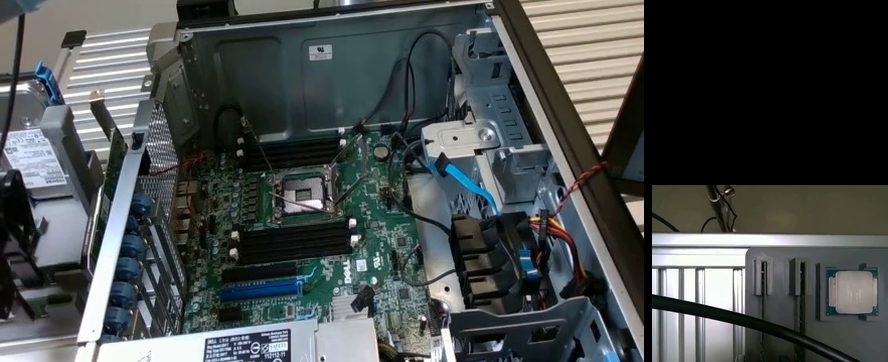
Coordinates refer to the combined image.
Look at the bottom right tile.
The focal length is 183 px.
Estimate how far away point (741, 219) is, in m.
1.069
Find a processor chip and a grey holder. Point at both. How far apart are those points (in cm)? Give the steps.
Processor chip: at (852, 292), depth ≈ 17.7 cm
Grey holder: at (845, 339), depth ≈ 19.0 cm
Offset in the image plane ≈ 4.9 cm
Depth offset = 19.0 - 17.7 = 1.3 cm
Distance = sqrt(offset in the image plane^2 + depth offset^2) = sqrt(4.9^2 + 1.3^2) = 5.1 cm
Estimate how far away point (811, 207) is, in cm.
109.0
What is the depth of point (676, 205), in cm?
107.2
